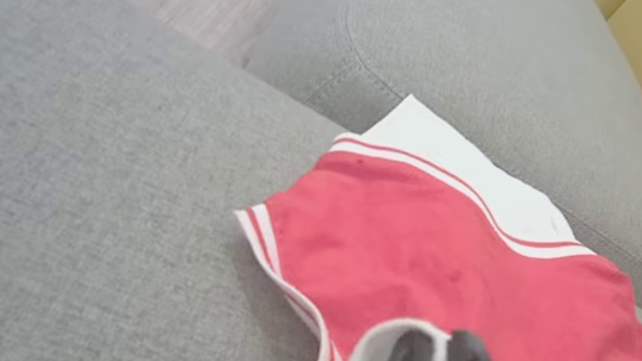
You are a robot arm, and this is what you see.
Q: What distance is the surface at x=547, y=56 from the camera at, in centimetres? Digits only.
A: 61.6
Q: What's the distance from my viewpoint to the surface at x=44, y=272, in centimetres? Digits only.
A: 16.1
Q: What's the depth of the surface at x=244, y=192 in this frame, in centimetres? Digits only.
A: 22.1
Q: Depth estimate for the surface at x=259, y=187, please. Measure in centimetres. Digits only.
A: 22.7
Q: Straight-line distance, the surface at x=547, y=56 to the surface at x=44, y=272, in centimetres? Digits only.
A: 57.5
Q: Quick one: depth of the surface at x=130, y=340, in centimetres? Digits only.
A: 15.6
Q: How far is the surface at x=257, y=150 from me, looking through this camera, in centimetres? Digits only.
A: 24.5
Q: The surface at x=360, y=222 — depth, in centimetres? Digits only.
A: 22.1
